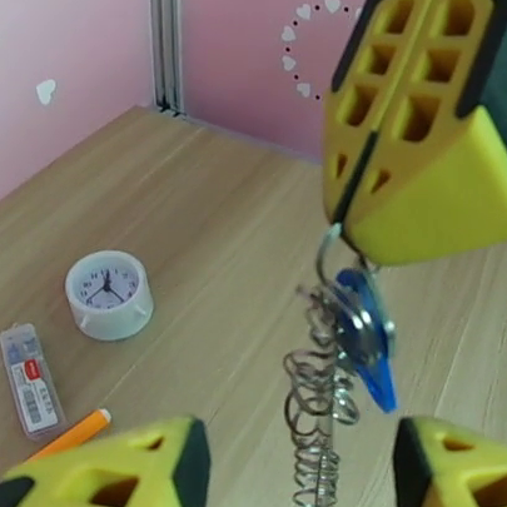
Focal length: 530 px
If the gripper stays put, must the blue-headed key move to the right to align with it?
No
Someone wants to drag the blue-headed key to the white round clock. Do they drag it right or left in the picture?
Left
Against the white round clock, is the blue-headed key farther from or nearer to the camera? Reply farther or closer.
Closer
